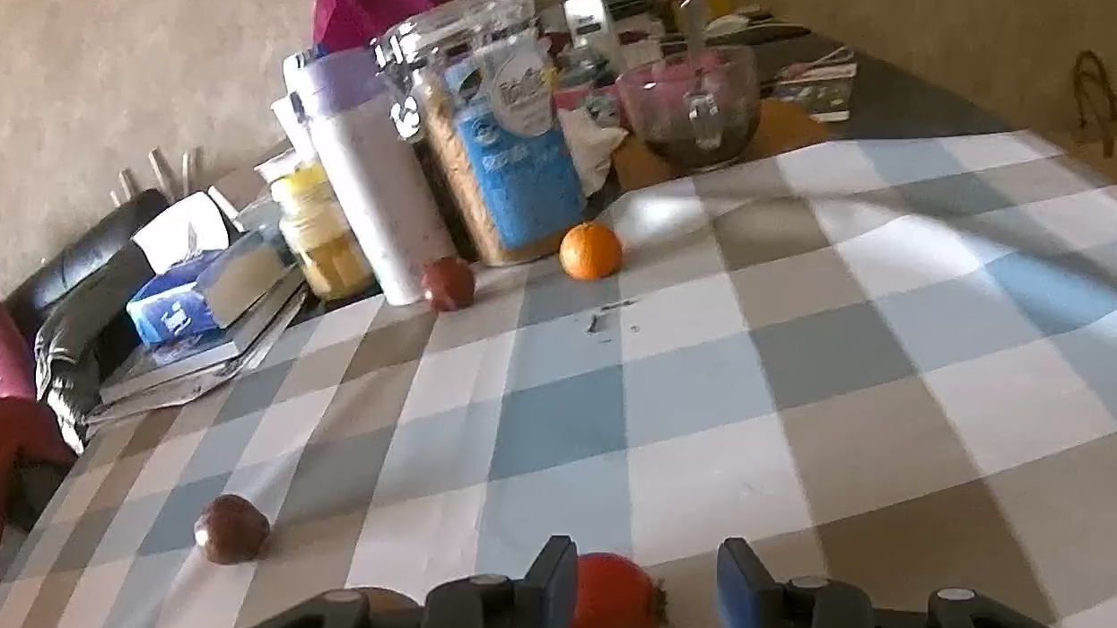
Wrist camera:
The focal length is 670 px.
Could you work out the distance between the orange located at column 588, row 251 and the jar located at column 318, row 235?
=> roughly 9.9 inches
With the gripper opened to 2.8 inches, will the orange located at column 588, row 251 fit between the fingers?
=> yes
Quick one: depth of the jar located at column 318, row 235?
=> 19.2 inches.
